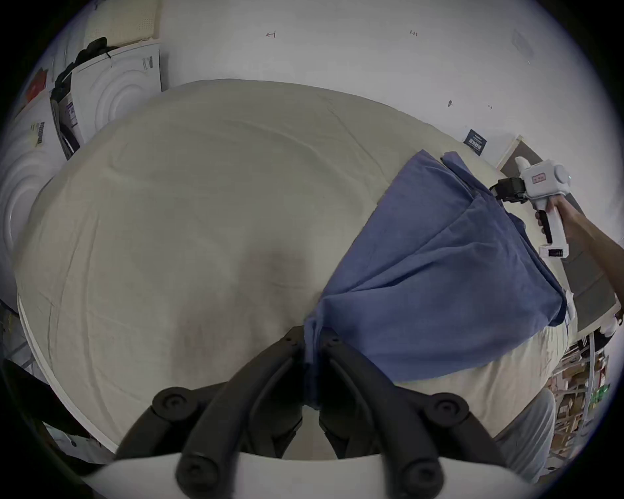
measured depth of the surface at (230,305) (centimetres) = 12.3
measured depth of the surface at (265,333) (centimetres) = 11.9
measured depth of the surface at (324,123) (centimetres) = 31.7
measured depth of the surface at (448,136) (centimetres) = 69.8
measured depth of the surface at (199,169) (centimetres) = 18.6
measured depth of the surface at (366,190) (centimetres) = 21.0
